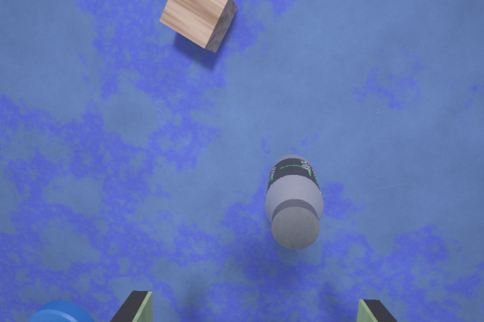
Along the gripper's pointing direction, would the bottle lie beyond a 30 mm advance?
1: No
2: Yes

2

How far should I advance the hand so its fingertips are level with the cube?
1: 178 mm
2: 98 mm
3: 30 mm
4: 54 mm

2

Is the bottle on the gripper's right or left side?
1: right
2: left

1

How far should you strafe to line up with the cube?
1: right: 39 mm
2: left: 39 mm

2

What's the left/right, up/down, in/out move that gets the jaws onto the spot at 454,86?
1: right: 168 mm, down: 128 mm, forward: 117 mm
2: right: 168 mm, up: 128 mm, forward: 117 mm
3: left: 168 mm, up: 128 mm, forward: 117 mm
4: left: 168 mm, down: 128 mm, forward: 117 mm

2

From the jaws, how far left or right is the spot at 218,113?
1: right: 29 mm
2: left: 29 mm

2

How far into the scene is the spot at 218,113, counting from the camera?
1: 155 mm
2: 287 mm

2

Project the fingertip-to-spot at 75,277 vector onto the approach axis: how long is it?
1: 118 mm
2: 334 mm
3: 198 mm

3

